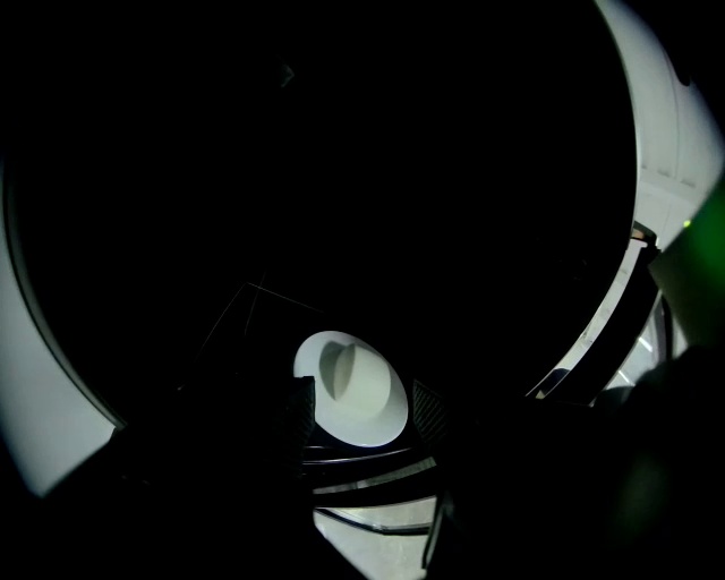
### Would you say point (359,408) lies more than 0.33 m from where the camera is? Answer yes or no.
no

